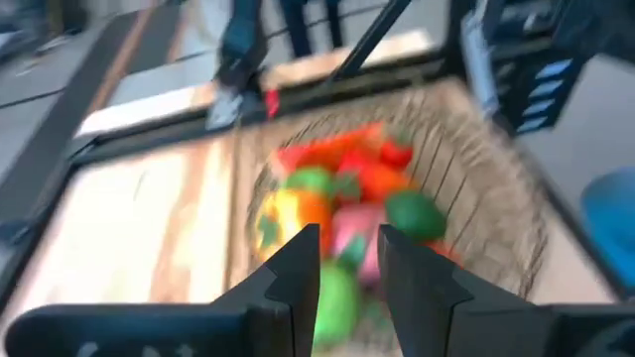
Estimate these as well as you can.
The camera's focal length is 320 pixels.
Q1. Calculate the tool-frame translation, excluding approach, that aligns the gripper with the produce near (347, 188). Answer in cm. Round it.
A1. Right by 2 centimeters, then down by 7 centimeters

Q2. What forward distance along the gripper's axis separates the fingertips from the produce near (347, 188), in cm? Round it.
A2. 23 centimeters

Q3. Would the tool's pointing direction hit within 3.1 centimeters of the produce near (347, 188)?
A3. No

